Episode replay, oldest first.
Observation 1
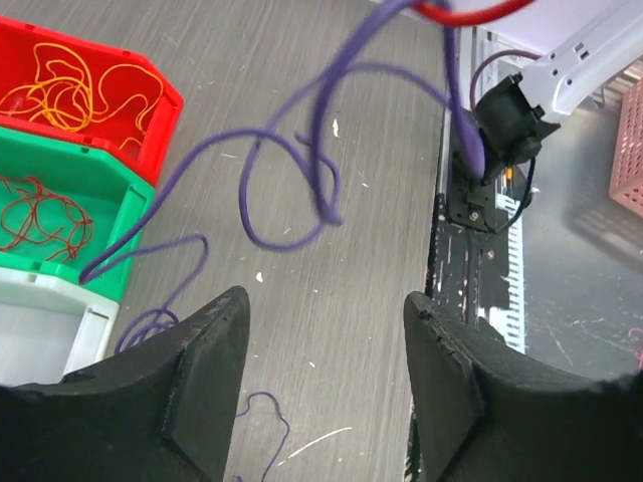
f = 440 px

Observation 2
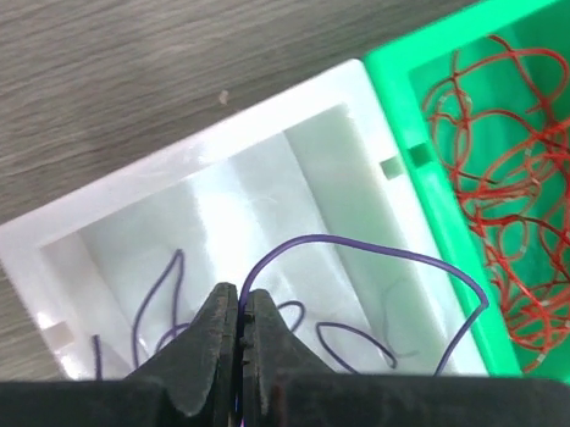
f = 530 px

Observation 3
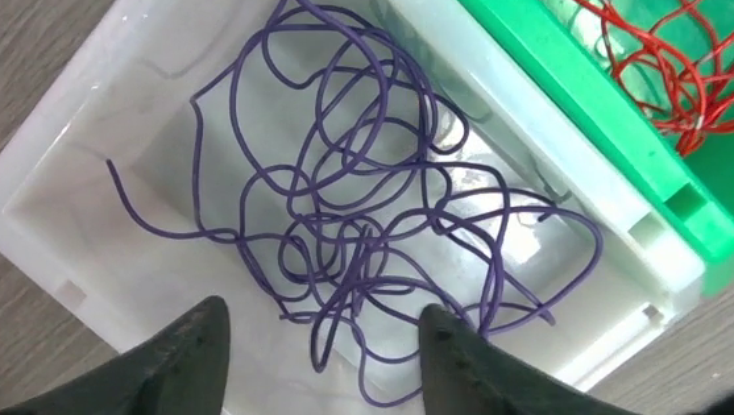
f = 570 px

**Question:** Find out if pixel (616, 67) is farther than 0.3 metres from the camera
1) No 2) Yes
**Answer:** 1

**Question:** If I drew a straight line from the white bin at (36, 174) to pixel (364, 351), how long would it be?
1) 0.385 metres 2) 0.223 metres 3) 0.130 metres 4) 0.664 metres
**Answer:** 3

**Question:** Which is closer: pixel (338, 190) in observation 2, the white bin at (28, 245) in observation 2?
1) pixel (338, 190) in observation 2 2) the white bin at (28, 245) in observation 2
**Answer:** 2

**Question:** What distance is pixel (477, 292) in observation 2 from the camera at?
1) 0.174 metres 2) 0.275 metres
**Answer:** 1

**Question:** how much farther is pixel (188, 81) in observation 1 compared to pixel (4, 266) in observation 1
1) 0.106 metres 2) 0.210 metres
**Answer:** 2

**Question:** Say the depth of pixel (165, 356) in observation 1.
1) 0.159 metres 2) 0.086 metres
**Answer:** 2

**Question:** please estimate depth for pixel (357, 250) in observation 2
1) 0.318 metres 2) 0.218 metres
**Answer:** 2

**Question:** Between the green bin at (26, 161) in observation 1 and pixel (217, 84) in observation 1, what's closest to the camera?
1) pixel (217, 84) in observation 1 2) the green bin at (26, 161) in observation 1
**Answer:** 2

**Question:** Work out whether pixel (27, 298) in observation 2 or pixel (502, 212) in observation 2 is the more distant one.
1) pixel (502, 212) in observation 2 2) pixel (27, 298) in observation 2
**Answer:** 1

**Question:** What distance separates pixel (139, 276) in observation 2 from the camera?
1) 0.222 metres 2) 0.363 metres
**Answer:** 1

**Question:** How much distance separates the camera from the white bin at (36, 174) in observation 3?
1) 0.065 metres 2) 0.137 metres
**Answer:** 2

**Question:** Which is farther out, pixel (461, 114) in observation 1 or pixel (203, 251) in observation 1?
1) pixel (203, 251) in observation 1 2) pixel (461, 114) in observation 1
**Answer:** 2

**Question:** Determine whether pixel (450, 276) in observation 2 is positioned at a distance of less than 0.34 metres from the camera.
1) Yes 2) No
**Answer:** 1

